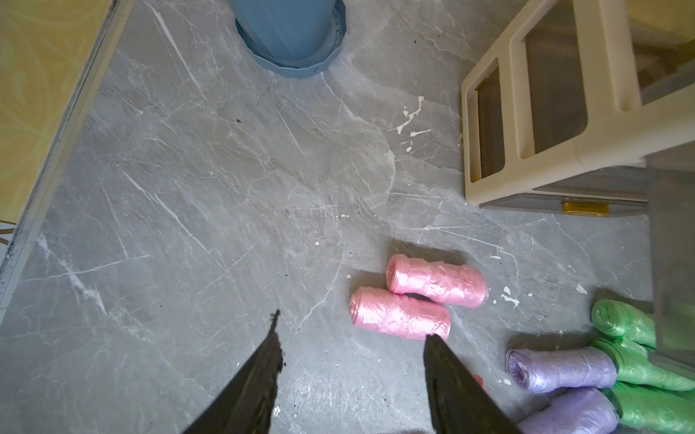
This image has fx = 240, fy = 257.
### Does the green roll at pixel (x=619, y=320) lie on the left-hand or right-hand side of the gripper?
right

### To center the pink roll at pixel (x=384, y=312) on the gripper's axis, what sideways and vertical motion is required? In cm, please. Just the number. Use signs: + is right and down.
+3.5, +10.4

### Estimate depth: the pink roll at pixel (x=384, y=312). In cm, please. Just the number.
24.0

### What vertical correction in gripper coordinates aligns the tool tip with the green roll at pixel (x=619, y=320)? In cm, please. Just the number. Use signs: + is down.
+13.8

